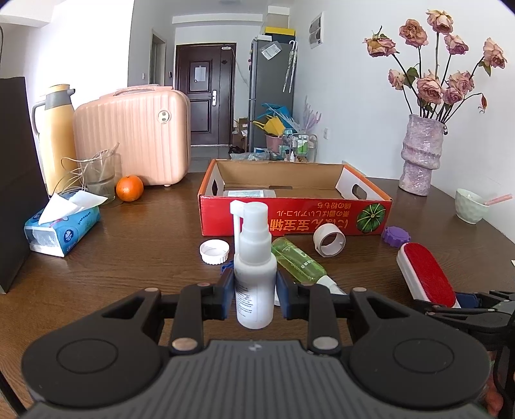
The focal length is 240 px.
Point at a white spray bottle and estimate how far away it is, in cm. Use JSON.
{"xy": [254, 259], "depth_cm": 12.7}
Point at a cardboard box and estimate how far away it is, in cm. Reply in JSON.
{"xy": [337, 187], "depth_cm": 59.4}
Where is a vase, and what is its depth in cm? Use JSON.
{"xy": [421, 153], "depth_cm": 56.8}
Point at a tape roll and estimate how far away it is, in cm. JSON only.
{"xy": [328, 250], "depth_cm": 35.0}
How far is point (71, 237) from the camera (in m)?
0.31
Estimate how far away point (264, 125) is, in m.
2.74
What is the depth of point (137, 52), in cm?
219.6
